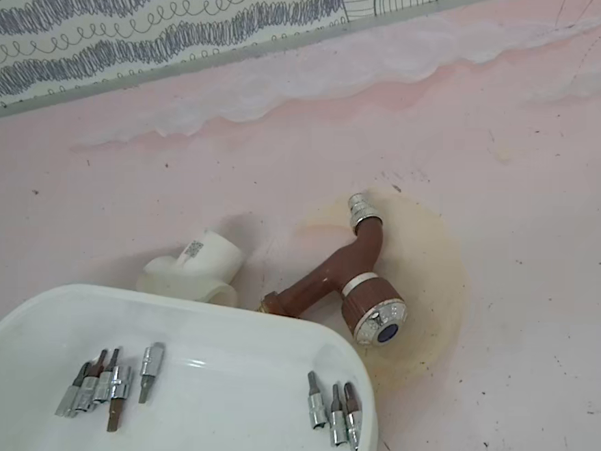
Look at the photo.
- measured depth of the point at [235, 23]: 51.4 centimeters
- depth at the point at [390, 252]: 33.8 centimeters
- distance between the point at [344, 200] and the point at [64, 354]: 21.1 centimeters
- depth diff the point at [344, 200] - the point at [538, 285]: 9.2 centimeters
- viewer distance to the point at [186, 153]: 46.0 centimeters
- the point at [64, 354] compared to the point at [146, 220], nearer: the point at [64, 354]
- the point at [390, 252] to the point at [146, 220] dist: 21.1 centimeters
